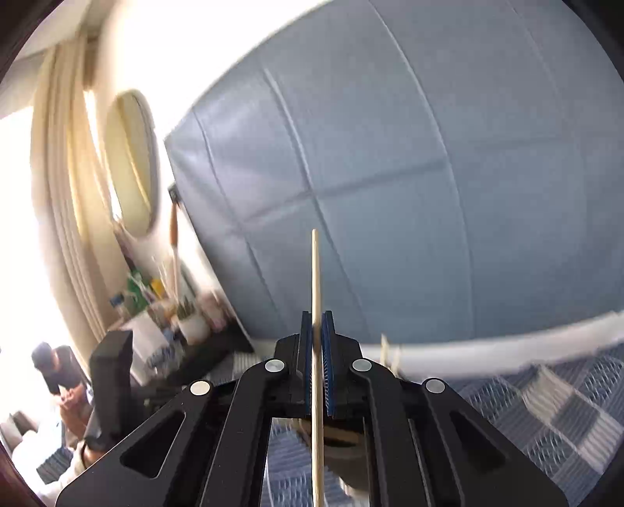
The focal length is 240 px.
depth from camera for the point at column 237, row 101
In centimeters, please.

About 34.9 centimeters from the camera.

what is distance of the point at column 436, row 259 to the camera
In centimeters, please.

Roughly 30.7 centimeters.

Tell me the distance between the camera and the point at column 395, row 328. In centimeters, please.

Looks like 39.5 centimeters.

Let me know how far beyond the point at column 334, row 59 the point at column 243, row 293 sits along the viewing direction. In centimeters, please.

The point at column 243, row 293 is 33.0 centimeters farther back.

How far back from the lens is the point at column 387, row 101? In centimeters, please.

Depth: 24.8 centimeters.

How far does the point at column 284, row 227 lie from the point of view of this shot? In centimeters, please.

Depth: 41.8 centimeters.

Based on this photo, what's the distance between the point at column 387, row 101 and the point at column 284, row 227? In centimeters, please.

They're about 26.7 centimeters apart.

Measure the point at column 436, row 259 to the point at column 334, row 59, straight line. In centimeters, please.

About 32.1 centimeters.

